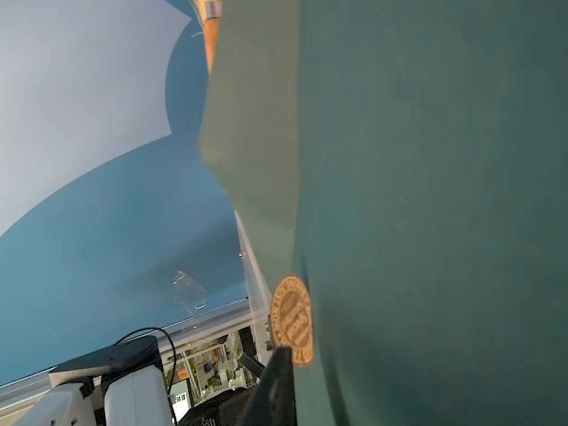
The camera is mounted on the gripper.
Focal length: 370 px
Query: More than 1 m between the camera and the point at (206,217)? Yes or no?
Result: No
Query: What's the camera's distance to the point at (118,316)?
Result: 0.612 m
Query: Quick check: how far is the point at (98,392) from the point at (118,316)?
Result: 0.169 m
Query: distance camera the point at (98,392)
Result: 0.454 m
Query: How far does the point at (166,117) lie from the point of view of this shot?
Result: 0.436 m
